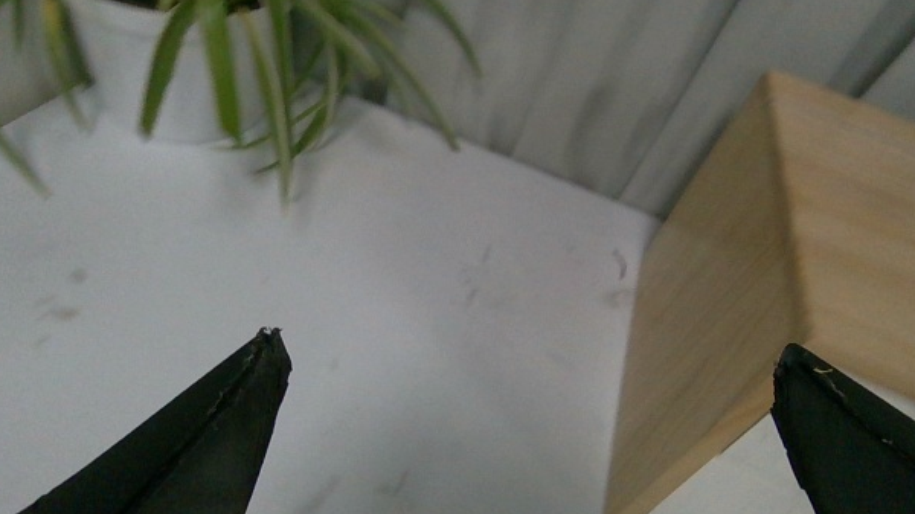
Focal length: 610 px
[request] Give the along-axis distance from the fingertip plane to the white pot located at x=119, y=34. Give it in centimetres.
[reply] 36.2
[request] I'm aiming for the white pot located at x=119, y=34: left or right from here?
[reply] left
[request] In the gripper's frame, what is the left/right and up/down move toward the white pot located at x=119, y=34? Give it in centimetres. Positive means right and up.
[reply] -25.8, -3.8
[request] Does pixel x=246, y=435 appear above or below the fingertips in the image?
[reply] below
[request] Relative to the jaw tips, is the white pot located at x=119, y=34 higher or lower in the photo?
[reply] higher
